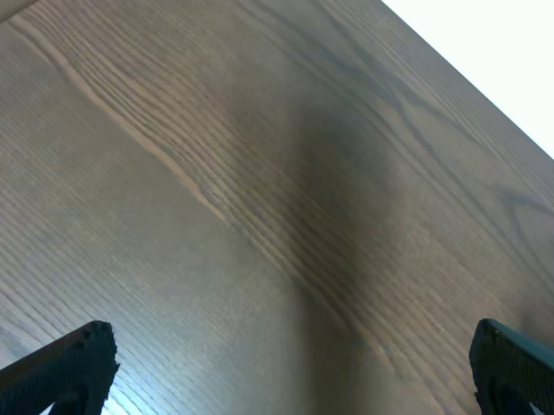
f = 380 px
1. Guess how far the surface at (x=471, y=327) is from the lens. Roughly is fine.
40 centimetres
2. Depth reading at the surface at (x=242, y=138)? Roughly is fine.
39 centimetres
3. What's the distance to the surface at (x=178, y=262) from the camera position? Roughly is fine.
35 centimetres
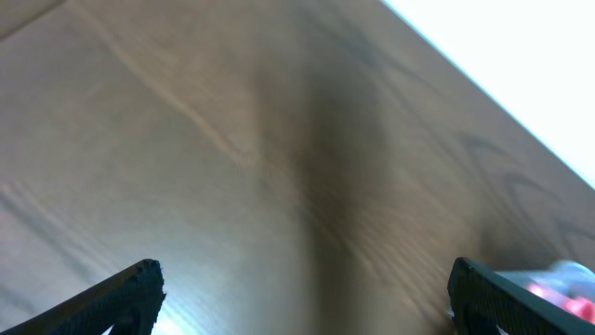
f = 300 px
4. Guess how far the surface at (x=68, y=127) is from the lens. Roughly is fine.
33 centimetres
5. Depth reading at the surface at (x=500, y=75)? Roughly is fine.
46 centimetres
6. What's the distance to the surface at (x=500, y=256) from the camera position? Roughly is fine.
43 centimetres
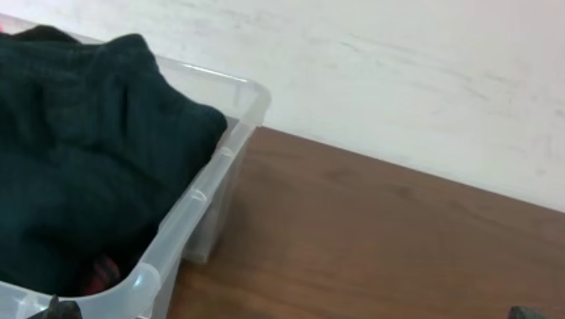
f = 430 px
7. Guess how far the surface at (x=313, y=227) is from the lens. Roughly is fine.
44 centimetres
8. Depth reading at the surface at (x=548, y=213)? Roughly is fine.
59 centimetres
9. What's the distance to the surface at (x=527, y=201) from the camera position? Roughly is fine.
61 centimetres
